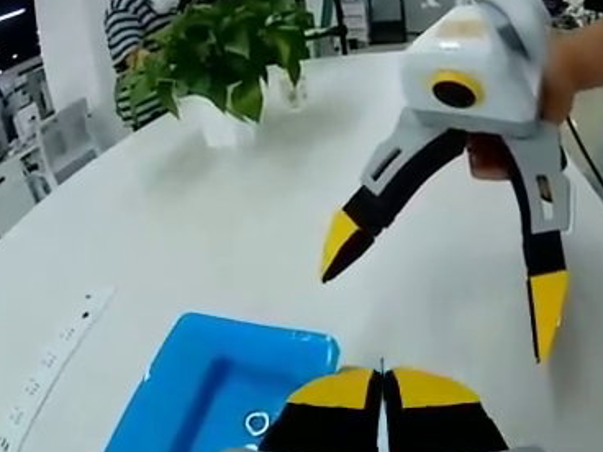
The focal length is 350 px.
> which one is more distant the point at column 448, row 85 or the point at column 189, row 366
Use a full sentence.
Given the point at column 448, row 85 and the point at column 189, row 366, the farther one from the lens is the point at column 189, row 366.
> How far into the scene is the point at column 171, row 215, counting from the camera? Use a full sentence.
The point at column 171, row 215 has a depth from the camera of 49.8 centimeters.
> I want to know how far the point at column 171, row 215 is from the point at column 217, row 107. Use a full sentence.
Measured in 3D, the distance from the point at column 171, row 215 to the point at column 217, row 107 is 20.3 centimeters.
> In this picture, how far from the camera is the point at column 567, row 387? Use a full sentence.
The distance between the lens and the point at column 567, row 387 is 16.5 centimeters.
